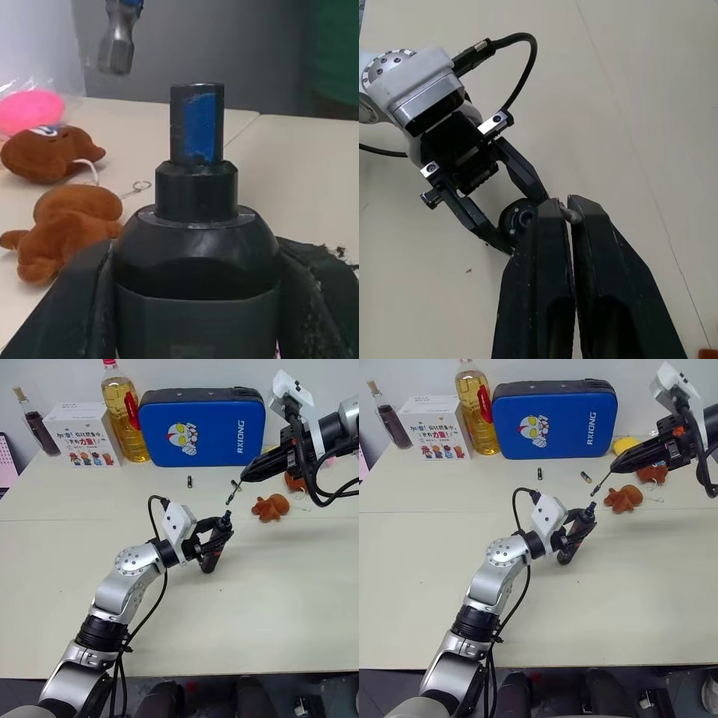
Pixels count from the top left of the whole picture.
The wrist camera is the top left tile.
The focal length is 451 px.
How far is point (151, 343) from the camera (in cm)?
8.4
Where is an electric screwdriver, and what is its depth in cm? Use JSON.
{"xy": [196, 323], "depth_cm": 8.0}
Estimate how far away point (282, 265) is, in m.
0.086
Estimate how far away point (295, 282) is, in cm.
8.0
